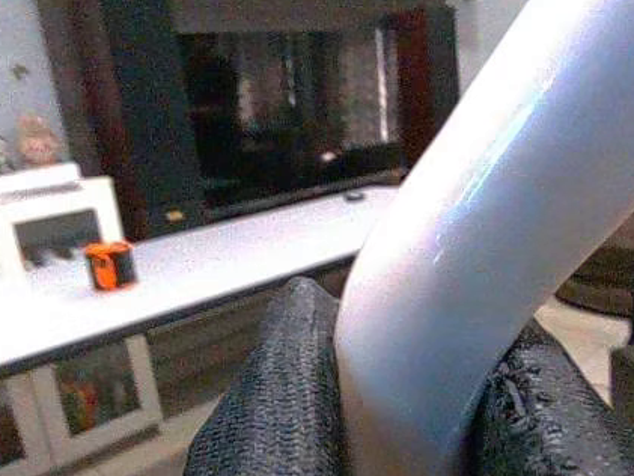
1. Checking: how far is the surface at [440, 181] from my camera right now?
71 mm
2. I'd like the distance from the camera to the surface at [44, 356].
814 mm
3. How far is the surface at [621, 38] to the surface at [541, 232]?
22 mm
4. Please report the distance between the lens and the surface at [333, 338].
79 mm
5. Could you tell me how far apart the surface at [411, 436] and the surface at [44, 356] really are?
841 mm
